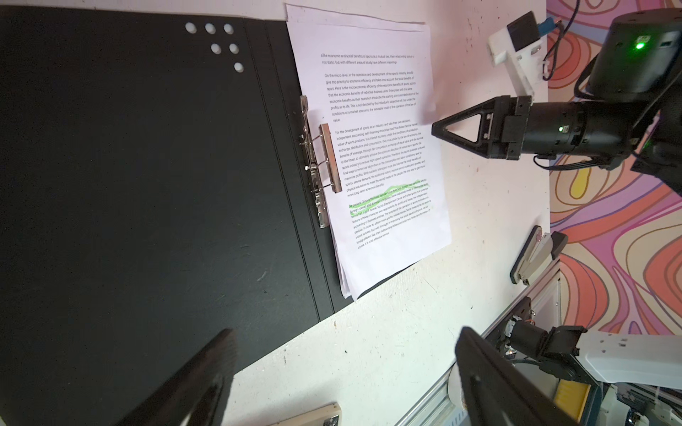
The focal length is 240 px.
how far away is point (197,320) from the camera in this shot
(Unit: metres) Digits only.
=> 0.222
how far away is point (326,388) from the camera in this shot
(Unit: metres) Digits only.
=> 0.306
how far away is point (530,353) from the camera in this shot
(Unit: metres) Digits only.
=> 0.492
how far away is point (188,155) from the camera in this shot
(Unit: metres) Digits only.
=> 0.207
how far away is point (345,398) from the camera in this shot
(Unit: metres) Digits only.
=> 0.323
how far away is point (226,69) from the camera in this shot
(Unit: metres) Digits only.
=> 0.217
